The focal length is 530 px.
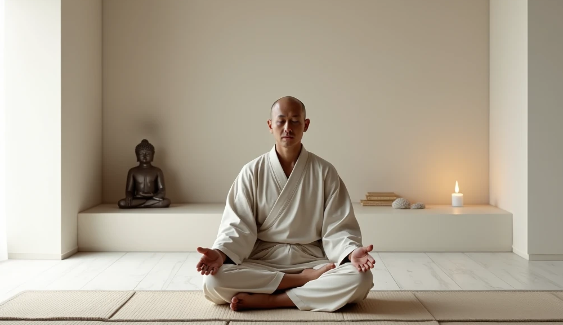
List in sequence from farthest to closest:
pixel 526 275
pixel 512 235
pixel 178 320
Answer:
pixel 512 235 > pixel 526 275 > pixel 178 320

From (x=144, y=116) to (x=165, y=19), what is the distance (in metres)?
0.85

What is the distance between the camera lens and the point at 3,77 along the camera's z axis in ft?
12.1

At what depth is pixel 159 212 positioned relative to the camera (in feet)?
13.4

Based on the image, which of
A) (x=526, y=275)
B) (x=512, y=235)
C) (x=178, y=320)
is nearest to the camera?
(x=178, y=320)

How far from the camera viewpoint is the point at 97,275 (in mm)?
3250

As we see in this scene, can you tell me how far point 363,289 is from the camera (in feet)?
7.71

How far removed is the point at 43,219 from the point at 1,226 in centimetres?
26

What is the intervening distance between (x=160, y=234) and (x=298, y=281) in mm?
1849

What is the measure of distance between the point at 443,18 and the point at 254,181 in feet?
8.97

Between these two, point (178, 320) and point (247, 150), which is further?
point (247, 150)

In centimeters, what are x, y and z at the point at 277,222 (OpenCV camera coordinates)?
(-2, 30, 261)

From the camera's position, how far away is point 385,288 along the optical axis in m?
2.95

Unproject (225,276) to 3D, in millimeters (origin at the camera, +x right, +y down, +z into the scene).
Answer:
(-251, 513, 2373)

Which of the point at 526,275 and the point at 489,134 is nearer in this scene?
the point at 526,275

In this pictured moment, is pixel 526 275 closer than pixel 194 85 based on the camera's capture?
Yes

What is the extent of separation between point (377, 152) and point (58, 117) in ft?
8.35

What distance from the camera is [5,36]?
3.70 metres

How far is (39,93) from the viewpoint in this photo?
370 cm

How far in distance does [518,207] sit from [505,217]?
0.48 ft

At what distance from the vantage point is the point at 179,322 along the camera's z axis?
2.25m

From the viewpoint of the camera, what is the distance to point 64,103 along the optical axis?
3767mm

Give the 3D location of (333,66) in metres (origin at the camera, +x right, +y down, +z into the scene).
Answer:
(0.44, -0.83, 4.55)
